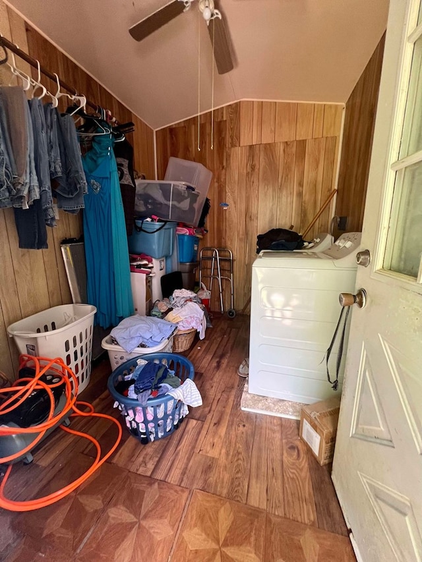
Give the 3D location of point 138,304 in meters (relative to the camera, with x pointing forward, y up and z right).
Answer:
(2.28, -0.20, -0.63)

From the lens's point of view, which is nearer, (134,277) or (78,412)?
(78,412)

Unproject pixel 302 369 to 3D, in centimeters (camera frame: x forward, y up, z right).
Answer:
(156, -53, 55)

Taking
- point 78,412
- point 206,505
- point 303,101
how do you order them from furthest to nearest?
point 303,101 > point 78,412 > point 206,505

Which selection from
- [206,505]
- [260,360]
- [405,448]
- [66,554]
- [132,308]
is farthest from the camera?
[132,308]

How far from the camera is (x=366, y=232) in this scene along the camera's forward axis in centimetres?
90

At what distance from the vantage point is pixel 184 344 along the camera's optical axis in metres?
2.25

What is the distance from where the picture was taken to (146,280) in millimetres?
2246

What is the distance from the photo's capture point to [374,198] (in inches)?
33.8

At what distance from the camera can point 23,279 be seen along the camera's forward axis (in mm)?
1577

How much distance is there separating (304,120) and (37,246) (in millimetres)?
2620

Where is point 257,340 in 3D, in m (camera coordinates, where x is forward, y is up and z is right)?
(1.62, -0.37, 0.29)

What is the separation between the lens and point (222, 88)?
2402 millimetres

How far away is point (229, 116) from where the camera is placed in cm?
277

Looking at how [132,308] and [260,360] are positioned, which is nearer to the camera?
[260,360]

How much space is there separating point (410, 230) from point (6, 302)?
1910 mm

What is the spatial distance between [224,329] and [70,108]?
2.18m

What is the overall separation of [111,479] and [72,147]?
1675mm

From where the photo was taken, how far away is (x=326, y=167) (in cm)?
264

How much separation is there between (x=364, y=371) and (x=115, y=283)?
164 cm

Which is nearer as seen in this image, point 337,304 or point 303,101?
point 337,304

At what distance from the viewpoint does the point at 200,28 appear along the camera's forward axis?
1655 mm

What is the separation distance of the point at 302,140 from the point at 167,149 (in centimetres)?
150
